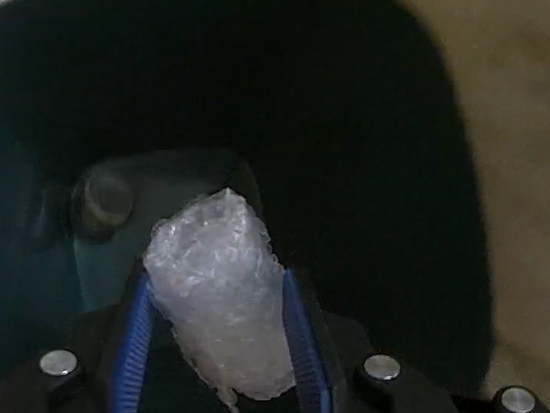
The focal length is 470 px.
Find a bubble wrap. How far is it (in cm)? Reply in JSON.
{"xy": [211, 264], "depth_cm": 10.8}
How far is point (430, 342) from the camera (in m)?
0.21
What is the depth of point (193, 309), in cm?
10.7
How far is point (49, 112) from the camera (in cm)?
25.8
